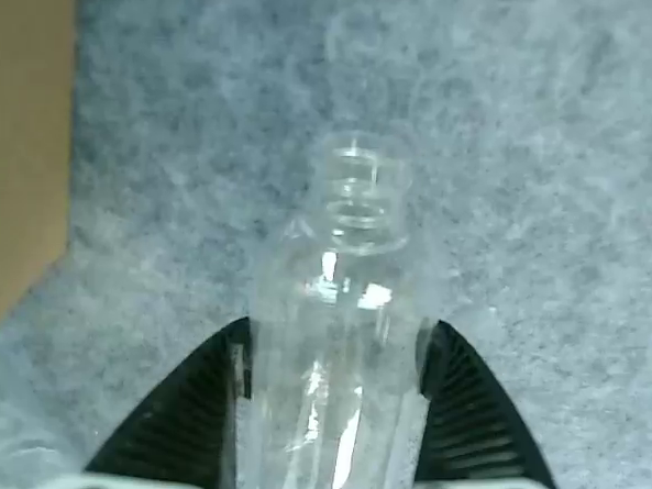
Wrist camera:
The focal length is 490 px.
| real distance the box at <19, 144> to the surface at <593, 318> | 13.6 centimetres |
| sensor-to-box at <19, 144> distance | 9.2 centimetres |
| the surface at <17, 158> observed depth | 9.3 centimetres |
